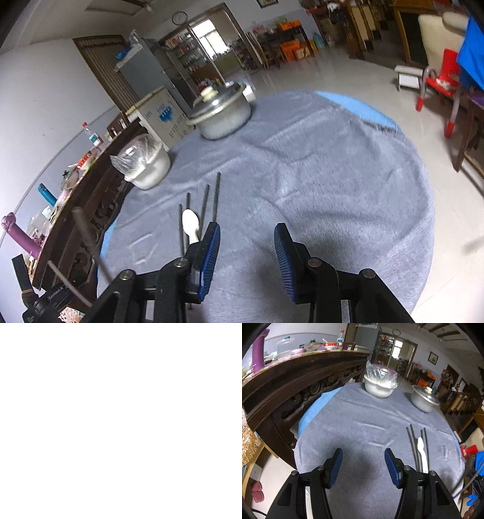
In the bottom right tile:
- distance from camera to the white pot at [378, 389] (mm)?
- I'd say 413 mm.
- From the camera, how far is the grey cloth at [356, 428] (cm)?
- The grey cloth at [356, 428] sits about 29.3 cm away.
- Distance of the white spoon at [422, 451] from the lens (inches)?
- Around 10.5 in.
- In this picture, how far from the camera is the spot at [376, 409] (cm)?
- Roughly 38.3 cm.
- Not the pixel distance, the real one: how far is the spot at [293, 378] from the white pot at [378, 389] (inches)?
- My estimate is 14.2 in.
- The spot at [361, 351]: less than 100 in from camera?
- Yes.
